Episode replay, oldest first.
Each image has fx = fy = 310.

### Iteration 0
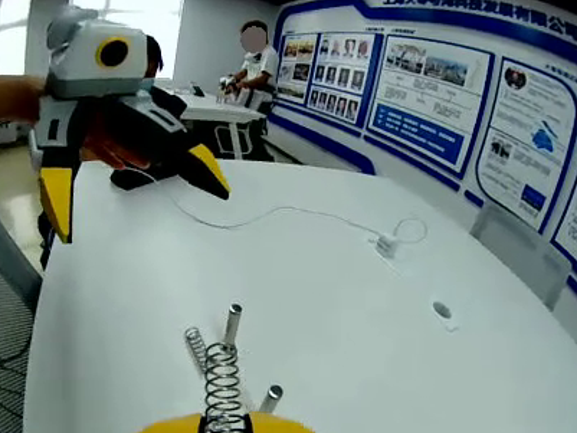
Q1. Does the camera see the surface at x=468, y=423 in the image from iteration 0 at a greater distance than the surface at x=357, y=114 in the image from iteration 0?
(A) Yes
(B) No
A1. (B) No


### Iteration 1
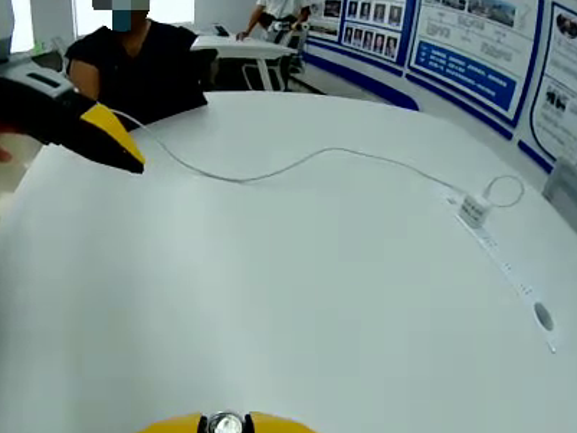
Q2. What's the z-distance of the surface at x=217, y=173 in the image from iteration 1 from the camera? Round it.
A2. 1 ft

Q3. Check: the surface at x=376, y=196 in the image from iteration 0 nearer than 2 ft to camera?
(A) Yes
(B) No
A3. (B) No

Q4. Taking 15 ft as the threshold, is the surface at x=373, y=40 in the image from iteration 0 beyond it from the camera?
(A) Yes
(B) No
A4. (B) No

